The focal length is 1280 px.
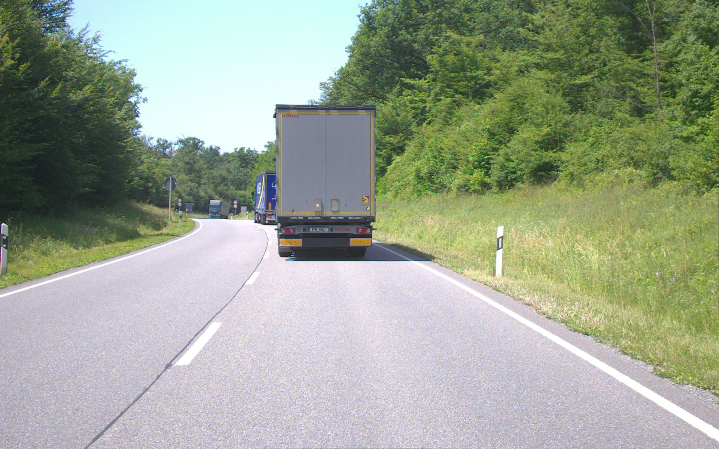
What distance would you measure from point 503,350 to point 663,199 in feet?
78.5

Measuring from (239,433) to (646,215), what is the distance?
27.4 metres

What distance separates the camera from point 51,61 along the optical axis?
176ft

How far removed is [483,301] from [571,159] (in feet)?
136

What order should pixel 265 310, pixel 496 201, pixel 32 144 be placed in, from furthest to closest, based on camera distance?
pixel 496 201, pixel 32 144, pixel 265 310

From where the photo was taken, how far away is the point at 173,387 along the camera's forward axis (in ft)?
34.7

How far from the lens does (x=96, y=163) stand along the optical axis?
61.8 m

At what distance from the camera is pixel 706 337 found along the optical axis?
50.8 ft

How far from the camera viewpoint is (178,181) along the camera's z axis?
70826 millimetres

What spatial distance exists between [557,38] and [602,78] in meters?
3.82

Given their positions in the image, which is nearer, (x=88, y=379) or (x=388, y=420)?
(x=388, y=420)

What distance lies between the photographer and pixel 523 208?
5327 centimetres

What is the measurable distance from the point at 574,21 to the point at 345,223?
4537cm

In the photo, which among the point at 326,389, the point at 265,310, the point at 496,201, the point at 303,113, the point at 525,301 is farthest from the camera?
the point at 496,201

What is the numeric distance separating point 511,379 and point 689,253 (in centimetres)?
1563

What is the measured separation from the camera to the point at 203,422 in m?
8.82

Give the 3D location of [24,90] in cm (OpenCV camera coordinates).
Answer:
(-1270, -491, 4893)

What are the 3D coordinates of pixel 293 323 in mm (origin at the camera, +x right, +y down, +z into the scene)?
(-787, 1276, 15871)

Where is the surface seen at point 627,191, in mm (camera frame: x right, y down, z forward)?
(8997, -955, 42718)

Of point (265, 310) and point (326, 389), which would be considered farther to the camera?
point (265, 310)

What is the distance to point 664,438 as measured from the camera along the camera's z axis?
8.33m

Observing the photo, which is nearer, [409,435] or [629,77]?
[409,435]

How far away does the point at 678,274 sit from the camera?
74.7ft
